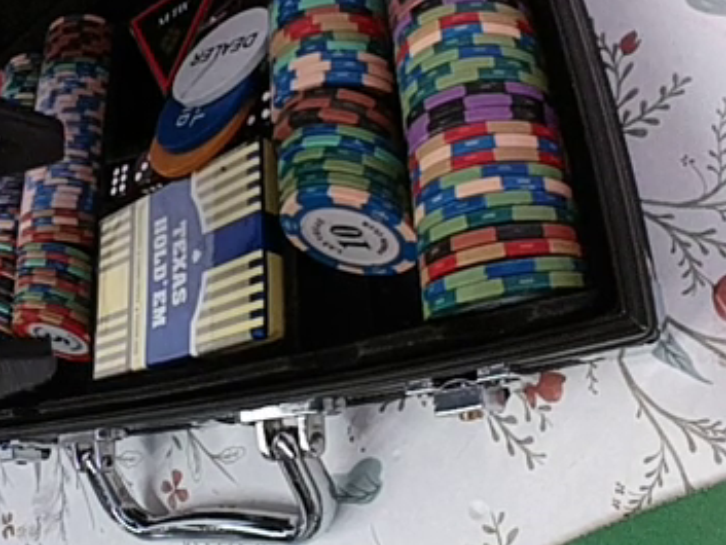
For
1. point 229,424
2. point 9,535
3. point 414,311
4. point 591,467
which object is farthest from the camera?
point 9,535

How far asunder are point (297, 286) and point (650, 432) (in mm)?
105

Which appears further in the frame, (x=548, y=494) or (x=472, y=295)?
(x=548, y=494)

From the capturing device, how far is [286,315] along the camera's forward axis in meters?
0.199

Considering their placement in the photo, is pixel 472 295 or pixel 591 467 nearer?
pixel 472 295

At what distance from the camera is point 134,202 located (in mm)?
262

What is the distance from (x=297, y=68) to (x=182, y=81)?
7.7 centimetres

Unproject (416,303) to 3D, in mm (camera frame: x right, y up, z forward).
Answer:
(15, -9, 196)

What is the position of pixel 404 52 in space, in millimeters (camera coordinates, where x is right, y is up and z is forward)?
(11, 55, 172)

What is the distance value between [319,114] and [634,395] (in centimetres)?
10.8

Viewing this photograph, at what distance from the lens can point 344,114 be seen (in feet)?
0.593

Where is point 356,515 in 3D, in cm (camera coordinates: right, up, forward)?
(-0.1, -7.1, 19.8)

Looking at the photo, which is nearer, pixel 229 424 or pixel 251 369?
pixel 251 369

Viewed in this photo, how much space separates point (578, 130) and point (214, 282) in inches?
4.62

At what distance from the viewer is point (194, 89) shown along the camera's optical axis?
0.781 ft

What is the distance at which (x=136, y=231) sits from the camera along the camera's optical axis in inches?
9.68

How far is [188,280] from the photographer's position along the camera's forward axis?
0.725 ft

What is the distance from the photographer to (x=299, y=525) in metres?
0.195

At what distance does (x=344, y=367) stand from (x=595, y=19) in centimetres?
12.3

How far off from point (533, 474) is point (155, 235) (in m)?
0.149

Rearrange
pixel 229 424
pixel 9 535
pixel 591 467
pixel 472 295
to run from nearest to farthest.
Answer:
pixel 472 295 → pixel 591 467 → pixel 229 424 → pixel 9 535

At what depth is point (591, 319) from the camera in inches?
5.51

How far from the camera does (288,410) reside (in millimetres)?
183
